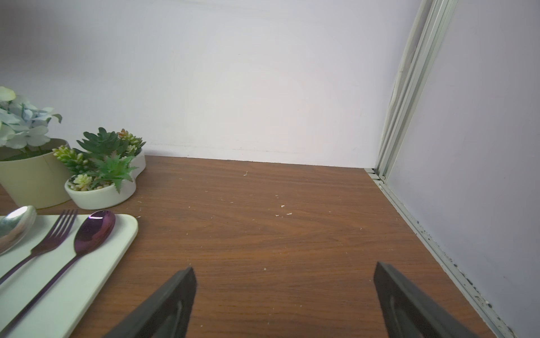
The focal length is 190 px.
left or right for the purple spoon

Left

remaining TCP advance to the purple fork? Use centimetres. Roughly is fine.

13 cm

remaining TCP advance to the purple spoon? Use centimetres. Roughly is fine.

12 cm

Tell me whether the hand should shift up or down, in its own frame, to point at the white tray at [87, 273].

Down

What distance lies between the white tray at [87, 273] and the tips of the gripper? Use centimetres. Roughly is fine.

26 cm

